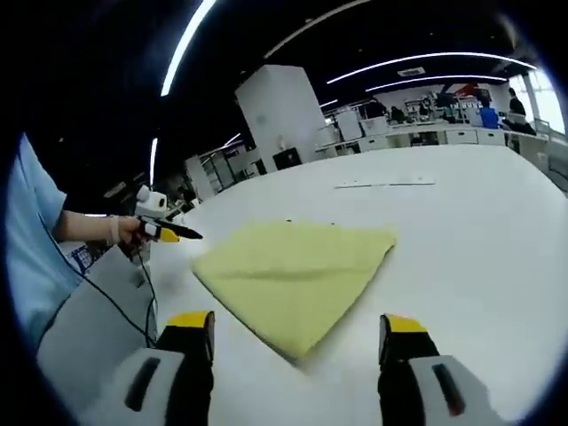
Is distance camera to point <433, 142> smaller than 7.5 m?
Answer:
Yep.
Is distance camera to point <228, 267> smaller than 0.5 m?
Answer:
Yep.
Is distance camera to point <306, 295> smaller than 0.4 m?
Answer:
Yep.
